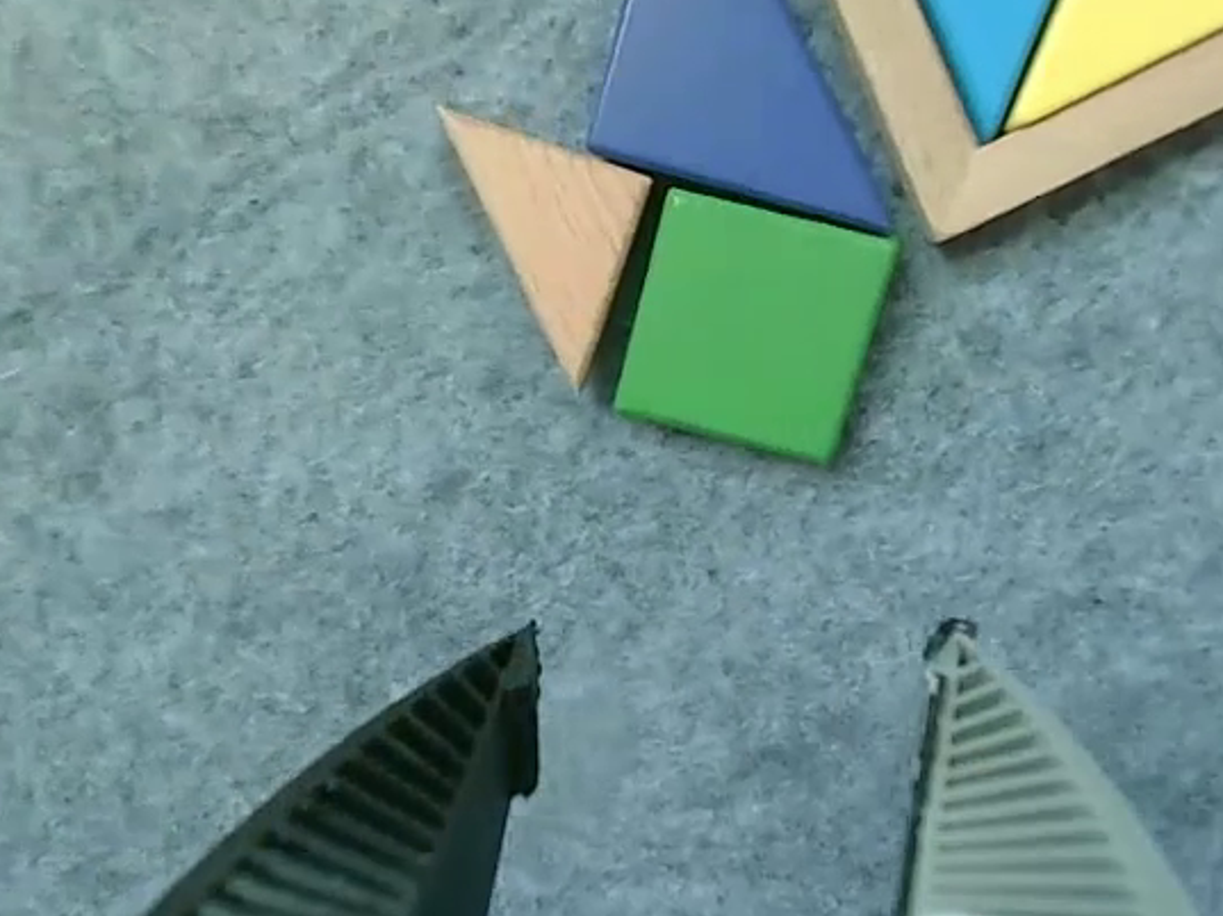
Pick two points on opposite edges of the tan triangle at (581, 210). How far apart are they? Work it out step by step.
Physical size ~ 2.4 cm
Edge pixels: (504, 249), (648, 178)
Size in the image = sqrt((648 - 504)**2 + (249 - 178)**2) = 161 px
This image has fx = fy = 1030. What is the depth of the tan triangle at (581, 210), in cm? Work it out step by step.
Depth = focal length * physical size / size in the image = 1030 * 2.4 / 161 = 15.4 cm
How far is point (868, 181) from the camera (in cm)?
14.9
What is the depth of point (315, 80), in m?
0.165
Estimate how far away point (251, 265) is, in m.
0.173
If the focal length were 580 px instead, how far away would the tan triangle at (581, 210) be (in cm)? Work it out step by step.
Depth = focal length * physical size / size in the image = 580 * 2.4 / 161 = 8.6 cm
